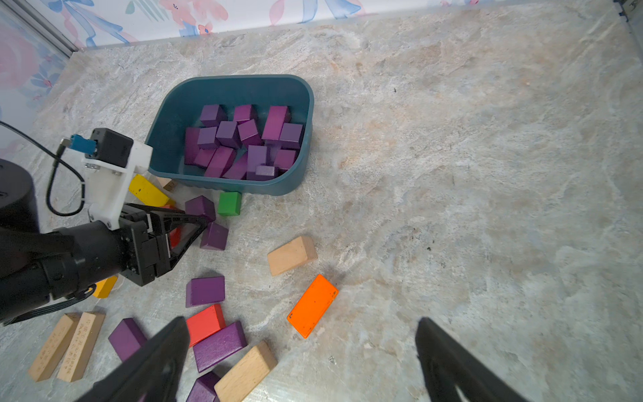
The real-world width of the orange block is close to 0.031 m.
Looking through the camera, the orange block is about 0.266 m away.
